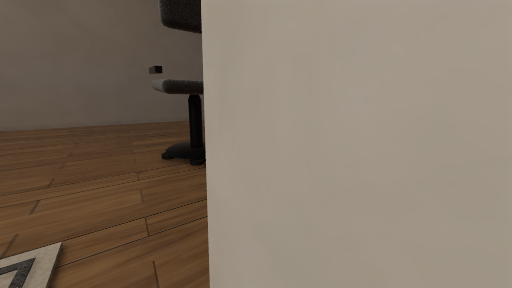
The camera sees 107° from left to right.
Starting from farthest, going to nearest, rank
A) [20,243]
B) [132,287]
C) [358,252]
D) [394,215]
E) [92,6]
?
[92,6] → [20,243] → [132,287] → [358,252] → [394,215]

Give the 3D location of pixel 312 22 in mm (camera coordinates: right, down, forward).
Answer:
(38, -82, 129)

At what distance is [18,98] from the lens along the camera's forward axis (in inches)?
78.60

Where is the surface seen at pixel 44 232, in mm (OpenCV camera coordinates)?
(-809, 339, 736)

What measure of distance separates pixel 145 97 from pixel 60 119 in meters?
0.918

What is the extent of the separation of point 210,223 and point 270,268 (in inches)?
7.67

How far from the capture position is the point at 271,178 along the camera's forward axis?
0.190m

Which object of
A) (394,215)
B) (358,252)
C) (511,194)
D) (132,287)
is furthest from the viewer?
(132,287)

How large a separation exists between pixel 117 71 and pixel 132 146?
4.204ft

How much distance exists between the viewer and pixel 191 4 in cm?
106.9

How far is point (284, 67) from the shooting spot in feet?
0.512

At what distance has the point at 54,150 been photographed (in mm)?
1550

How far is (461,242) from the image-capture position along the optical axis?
0.082 m

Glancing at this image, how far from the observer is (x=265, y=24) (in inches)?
6.64

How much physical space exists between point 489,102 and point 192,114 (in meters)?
1.523

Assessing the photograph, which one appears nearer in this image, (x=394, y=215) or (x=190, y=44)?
(x=394, y=215)

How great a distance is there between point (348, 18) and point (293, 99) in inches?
2.39

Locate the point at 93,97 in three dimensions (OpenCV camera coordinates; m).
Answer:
(-1.962, -0.561, 2.323)

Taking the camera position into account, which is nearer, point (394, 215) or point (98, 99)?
point (394, 215)

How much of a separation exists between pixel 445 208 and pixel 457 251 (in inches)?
0.73

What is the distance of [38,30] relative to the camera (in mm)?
1951

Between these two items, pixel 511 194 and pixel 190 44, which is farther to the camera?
pixel 190 44

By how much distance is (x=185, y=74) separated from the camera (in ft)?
9.273
